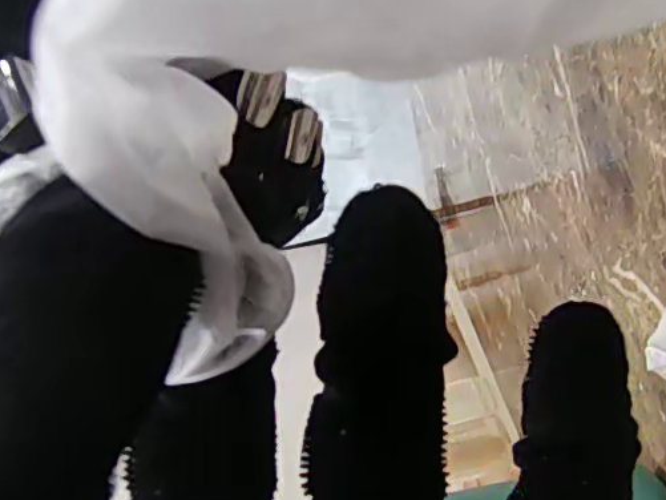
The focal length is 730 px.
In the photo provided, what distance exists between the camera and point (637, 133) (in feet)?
0.936

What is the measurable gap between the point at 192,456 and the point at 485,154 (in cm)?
45.3

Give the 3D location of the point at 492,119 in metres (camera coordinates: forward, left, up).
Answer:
(0.494, -0.105, 0.084)

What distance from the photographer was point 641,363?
1.060 feet

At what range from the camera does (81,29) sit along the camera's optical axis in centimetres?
7.9

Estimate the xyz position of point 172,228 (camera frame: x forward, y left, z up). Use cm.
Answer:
(8.4, 1.8, 0.2)

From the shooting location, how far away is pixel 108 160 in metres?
0.081

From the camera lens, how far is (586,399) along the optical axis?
0.120 metres

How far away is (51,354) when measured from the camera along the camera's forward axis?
6.6 cm

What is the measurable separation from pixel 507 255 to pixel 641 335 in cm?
21.8

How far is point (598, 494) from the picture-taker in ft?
0.371

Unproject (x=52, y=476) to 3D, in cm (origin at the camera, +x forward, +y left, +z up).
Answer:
(6.2, 2.5, -2.0)

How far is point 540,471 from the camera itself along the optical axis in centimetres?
11.7

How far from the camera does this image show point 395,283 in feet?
0.371
